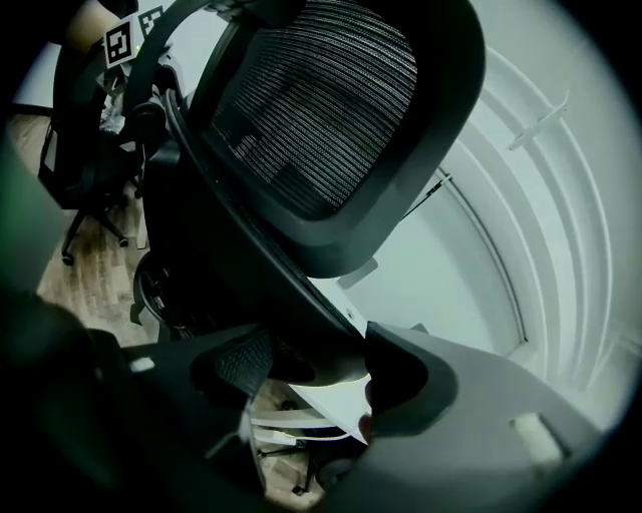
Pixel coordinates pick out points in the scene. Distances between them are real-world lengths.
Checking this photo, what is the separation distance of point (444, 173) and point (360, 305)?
1132 millimetres

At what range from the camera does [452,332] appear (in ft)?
2.793

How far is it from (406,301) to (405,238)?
1.444 feet

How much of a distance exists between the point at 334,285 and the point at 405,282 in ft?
1.793

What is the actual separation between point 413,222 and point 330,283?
70.5 centimetres

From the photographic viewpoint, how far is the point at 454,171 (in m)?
0.742

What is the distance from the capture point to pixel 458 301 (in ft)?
2.768

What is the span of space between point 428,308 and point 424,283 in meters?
0.191

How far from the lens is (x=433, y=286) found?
90.9cm

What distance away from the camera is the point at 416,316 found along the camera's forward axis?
0.948 meters

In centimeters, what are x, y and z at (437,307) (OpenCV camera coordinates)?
(82.5, 38.7, 89.7)

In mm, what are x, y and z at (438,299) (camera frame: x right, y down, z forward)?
(824, 326, 895)

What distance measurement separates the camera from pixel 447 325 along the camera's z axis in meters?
0.868

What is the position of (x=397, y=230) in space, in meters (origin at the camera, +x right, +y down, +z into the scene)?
(0.522, -0.152, 0.980)

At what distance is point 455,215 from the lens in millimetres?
831

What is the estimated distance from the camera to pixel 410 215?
0.944 metres

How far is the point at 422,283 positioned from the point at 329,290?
696 mm

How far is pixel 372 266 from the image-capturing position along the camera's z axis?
30.22 inches
